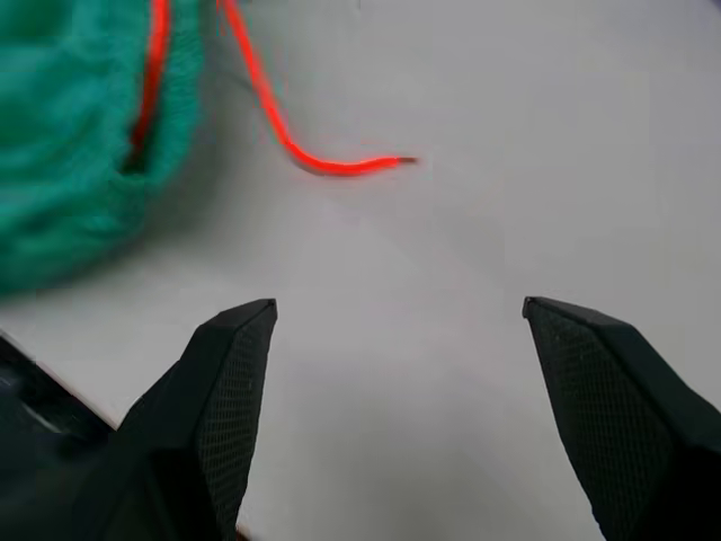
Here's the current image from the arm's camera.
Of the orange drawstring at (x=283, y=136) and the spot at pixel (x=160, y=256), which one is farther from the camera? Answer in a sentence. Of the spot at pixel (x=160, y=256) and the orange drawstring at (x=283, y=136), the one sitting further away is the orange drawstring at (x=283, y=136).
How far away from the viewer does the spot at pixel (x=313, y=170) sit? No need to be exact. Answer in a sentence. By my estimate, the spot at pixel (x=313, y=170) is 226 millimeters from the camera.
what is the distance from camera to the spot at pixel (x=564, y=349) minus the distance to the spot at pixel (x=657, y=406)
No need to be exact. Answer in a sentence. The spot at pixel (x=564, y=349) sits deeper in the scene than the spot at pixel (x=657, y=406), by 24 millimeters.
